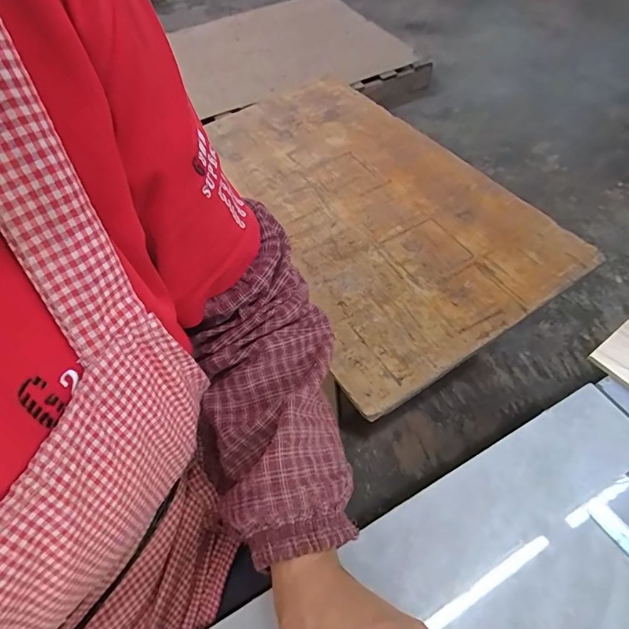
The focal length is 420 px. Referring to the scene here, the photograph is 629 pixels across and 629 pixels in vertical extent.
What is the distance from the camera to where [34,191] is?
0.144m

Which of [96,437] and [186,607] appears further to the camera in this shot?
[186,607]

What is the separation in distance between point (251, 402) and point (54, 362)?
141mm

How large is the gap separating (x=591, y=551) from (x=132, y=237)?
1.074 feet

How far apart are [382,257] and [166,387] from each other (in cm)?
59.3

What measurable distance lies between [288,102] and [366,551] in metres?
1.081

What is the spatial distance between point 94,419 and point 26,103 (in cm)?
11.9

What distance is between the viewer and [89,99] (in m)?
0.158

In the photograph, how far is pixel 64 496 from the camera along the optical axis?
0.540ft

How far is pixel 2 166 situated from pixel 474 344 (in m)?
0.612

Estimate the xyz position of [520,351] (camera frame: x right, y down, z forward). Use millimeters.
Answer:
(550, 98, 1126)

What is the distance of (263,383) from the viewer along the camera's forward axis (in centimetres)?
28.5

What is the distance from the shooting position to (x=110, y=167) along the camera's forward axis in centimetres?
17.1

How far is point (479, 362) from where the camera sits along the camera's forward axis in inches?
44.24

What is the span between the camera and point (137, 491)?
20.2 cm

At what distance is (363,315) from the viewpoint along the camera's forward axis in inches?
27.10

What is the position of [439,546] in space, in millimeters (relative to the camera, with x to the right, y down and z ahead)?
(82, 152, 276)

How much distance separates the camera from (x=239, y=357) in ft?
0.943

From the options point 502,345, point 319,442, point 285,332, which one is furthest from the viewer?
point 502,345

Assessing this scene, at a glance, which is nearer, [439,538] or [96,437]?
[96,437]

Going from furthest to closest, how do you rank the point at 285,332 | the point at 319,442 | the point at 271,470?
the point at 285,332
the point at 319,442
the point at 271,470

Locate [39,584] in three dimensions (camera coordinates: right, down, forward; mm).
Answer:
(-110, 108, 168)

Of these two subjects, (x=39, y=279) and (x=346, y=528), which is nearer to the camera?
(x=39, y=279)
